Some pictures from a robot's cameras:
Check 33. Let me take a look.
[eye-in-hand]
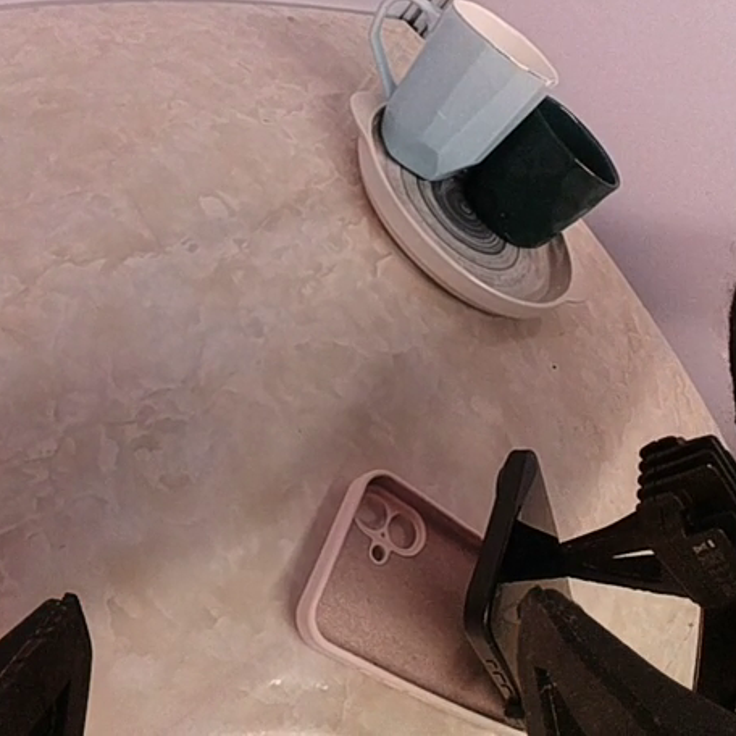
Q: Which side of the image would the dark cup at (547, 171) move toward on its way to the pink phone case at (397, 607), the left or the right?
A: left
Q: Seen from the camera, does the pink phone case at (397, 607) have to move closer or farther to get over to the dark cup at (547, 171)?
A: farther
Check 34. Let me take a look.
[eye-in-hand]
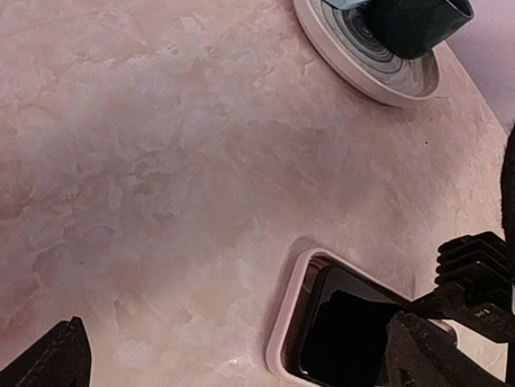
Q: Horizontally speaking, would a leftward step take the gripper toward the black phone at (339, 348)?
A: No
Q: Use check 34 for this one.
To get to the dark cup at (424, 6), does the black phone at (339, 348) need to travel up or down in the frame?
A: up
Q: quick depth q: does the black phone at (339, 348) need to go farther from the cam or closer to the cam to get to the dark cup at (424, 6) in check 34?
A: farther
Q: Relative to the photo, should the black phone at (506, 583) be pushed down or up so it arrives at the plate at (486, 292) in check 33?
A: up
